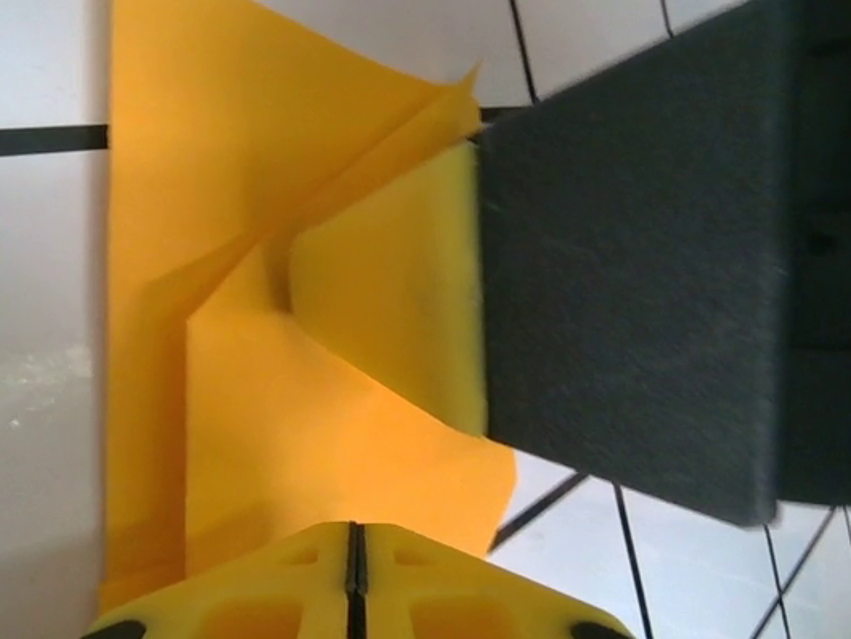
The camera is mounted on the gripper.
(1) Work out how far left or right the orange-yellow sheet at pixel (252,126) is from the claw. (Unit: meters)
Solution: left by 0.02m
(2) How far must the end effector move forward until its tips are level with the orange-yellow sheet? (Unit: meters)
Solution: 0.05m
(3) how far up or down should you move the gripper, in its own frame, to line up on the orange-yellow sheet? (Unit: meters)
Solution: up by 0.05m
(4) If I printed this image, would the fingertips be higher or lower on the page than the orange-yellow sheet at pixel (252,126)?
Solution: lower
